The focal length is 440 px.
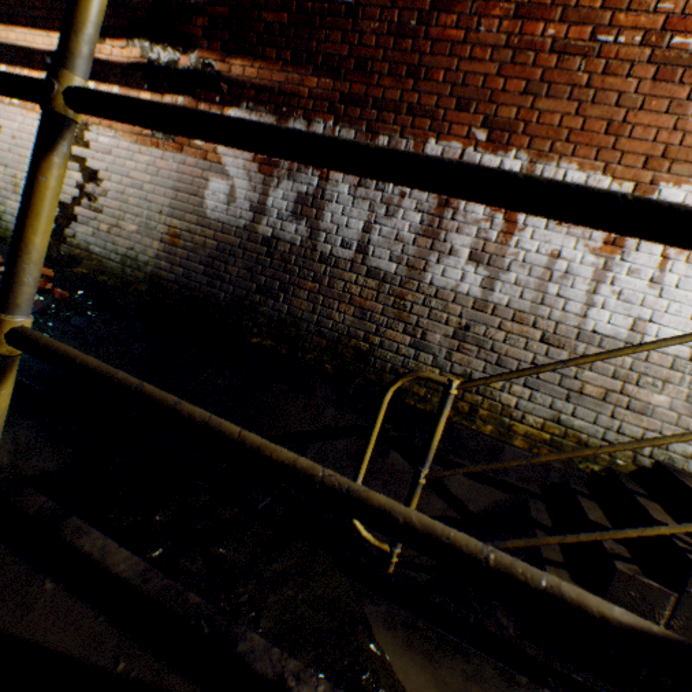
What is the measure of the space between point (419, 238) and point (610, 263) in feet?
4.65

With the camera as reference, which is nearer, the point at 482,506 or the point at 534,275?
the point at 482,506

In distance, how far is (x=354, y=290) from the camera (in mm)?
3899

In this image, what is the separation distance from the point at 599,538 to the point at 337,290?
2598 mm

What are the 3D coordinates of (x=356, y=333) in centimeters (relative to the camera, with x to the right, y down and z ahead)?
(8, -13, 392)

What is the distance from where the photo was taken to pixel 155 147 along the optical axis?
4428mm

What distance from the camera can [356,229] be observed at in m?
3.86

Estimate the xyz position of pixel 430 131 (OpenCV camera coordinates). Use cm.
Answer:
(69, -179, 357)

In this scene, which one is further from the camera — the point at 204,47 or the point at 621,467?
the point at 204,47

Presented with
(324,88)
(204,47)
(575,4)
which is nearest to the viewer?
(575,4)

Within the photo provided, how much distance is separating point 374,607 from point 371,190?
3.07m

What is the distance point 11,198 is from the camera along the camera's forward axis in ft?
16.7

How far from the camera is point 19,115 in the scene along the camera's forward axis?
16.3 ft

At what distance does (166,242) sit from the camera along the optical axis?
4.46 metres

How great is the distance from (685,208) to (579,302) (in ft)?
10.6

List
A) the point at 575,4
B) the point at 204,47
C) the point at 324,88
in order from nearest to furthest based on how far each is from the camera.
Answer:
the point at 575,4 < the point at 324,88 < the point at 204,47

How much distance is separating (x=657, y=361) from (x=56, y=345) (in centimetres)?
372

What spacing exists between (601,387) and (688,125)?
190 cm

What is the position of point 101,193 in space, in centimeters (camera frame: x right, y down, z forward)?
(-274, -172, 465)

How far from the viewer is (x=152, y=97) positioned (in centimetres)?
437

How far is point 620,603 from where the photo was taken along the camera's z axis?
2.17m

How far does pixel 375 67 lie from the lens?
3.59m

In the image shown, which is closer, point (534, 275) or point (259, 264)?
point (534, 275)
